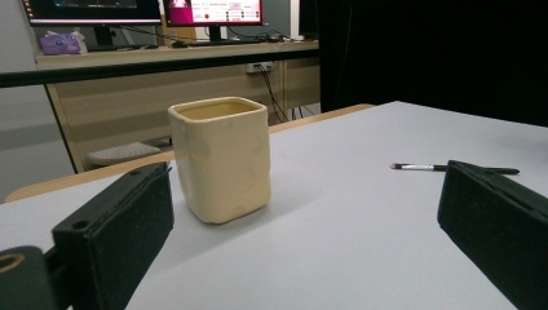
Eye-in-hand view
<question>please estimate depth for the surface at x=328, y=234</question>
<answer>26.3 cm</answer>
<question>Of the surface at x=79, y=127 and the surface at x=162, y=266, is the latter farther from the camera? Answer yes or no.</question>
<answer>no</answer>
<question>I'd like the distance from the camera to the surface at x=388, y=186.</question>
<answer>33.9 cm</answer>
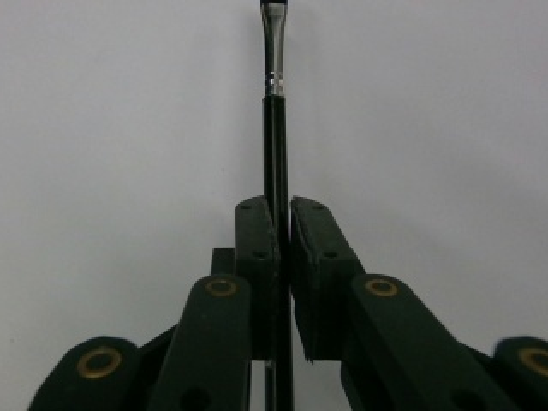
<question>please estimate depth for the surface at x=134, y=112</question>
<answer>14.1 cm</answer>
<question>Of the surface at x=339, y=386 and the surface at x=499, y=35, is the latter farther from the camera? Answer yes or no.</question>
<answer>yes</answer>
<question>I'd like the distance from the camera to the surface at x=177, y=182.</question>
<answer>13.5 cm</answer>
